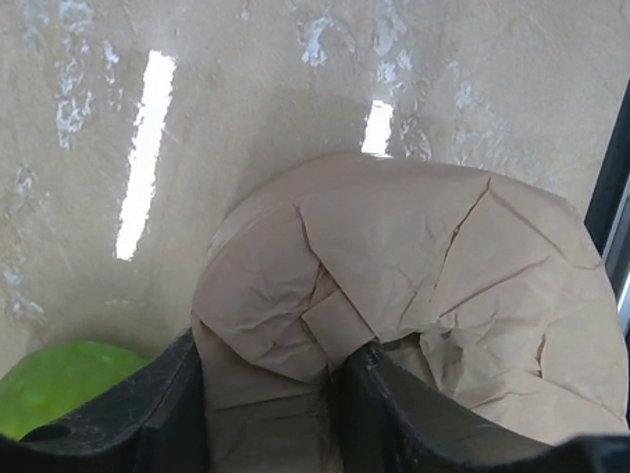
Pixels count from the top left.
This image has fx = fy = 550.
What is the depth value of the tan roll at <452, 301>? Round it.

Roughly 5 inches.

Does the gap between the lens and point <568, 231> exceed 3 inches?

Yes

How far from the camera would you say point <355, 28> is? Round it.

About 9 inches.

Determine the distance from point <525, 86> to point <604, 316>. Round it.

Just about 5 inches.

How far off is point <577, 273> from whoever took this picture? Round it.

Looks like 5 inches.

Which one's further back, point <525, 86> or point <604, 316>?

Looks like point <525, 86>.

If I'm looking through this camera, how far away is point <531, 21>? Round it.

About 9 inches.

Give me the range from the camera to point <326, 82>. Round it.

About 9 inches.

